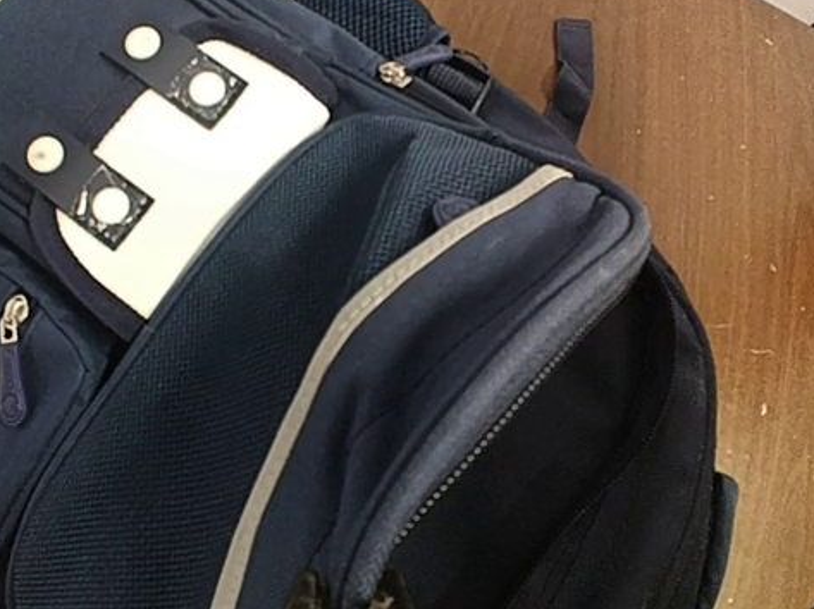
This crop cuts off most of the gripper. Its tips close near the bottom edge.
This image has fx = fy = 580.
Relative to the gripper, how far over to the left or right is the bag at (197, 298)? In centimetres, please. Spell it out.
Left five centimetres.
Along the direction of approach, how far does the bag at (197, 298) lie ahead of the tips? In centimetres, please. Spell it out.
Ten centimetres.
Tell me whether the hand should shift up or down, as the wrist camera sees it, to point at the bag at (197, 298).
Up.
